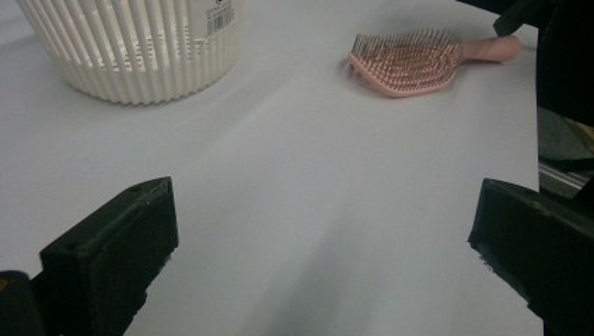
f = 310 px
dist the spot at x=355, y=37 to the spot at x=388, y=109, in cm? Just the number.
13.1
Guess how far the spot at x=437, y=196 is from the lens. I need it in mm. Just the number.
214
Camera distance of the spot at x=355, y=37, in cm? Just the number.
35.4
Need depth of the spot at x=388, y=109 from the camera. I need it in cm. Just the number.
27.2
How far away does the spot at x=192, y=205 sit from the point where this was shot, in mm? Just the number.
181
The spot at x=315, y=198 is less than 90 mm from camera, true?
no
